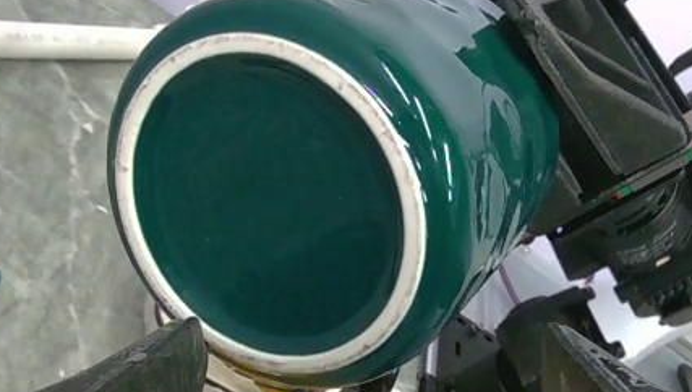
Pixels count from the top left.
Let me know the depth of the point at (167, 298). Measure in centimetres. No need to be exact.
14

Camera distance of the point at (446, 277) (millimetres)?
119

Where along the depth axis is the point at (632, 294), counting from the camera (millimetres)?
339

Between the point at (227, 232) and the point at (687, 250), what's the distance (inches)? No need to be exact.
10

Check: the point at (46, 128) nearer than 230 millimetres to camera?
No

